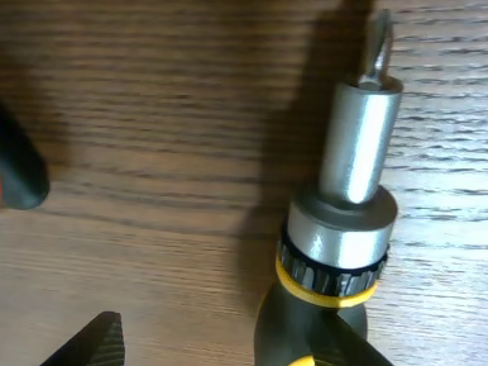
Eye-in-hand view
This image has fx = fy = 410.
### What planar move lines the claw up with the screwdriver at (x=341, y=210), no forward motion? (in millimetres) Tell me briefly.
About 26 mm to the right and 31 mm up.

